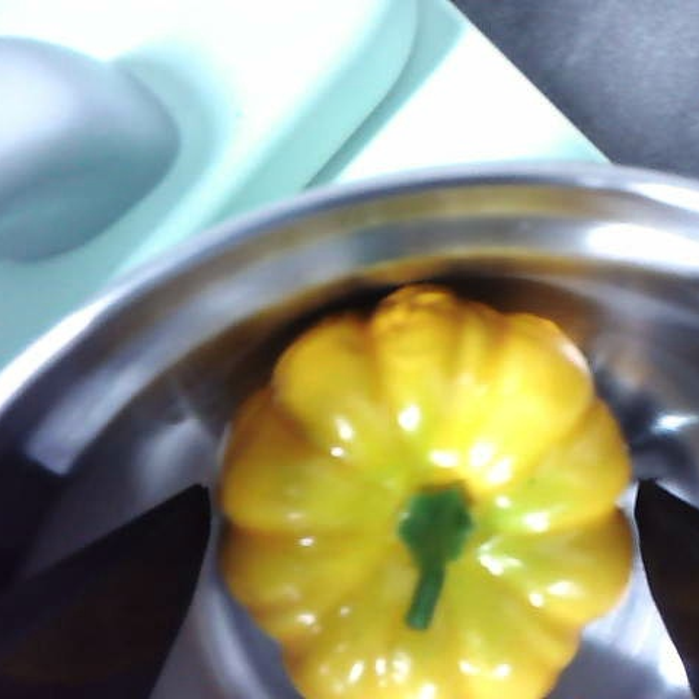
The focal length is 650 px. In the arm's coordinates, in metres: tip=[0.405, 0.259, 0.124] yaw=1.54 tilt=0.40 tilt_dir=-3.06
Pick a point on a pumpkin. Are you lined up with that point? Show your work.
Pumpkin: pixel (433, 570)
Spot straight below the gripper: (427, 505)
Error right in the picture ≈ 0.001 m
Error up in the picture ≈ -0.005 m
Picture right, in the arm's axes = (cos(yaw), sin(yaw)) = (cos(1.54), sin(1.54)) = (0.031, 1.000)
Picture up, in the arm's axes = (-sin(yaw), cos(yaw)) = (-1.000, 0.031)
Move = error right · picture right + error up · picture up = 0.001 · (0.031, 1.000) + (-0.005) · (-1.000, 0.031) = (0.005, 0.001) m
New position = tip + move = (0.405, 0.259) + (0.005, 0.001) = (0.410, 0.260) m
Distance to move = √(0.005² + 0.001²) = 0.005 m
Lined up (within 0.02 m)? 0.005 < 0.02, so yes
